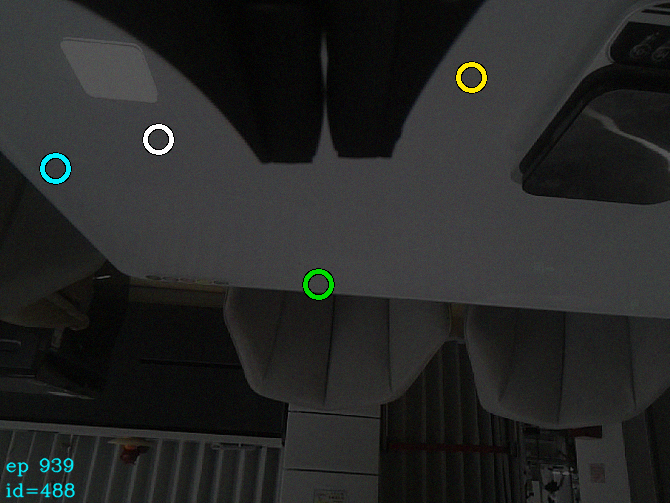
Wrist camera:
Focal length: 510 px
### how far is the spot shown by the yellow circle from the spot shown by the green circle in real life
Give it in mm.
516mm

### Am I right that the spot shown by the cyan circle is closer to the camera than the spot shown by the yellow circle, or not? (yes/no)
no

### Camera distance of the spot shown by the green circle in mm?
851mm

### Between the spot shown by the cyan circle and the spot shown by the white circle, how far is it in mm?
142mm

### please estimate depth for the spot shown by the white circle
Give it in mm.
486mm

